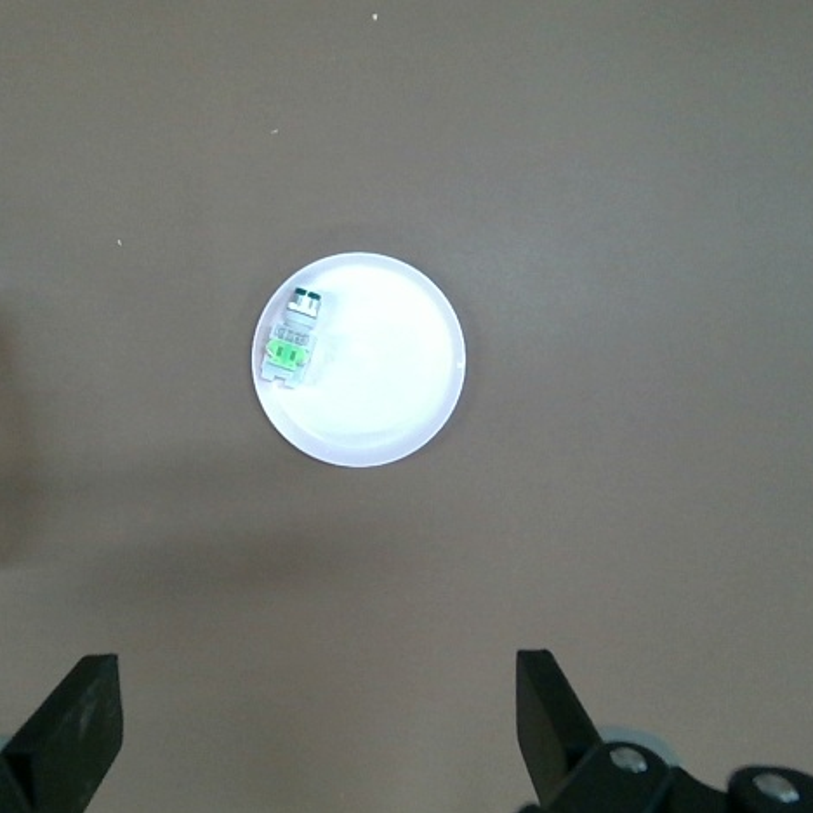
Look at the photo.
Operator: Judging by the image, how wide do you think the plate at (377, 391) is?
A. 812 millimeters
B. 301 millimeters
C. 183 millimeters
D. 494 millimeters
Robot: C
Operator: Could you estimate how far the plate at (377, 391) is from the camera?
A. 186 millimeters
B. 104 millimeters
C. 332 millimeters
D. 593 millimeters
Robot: D
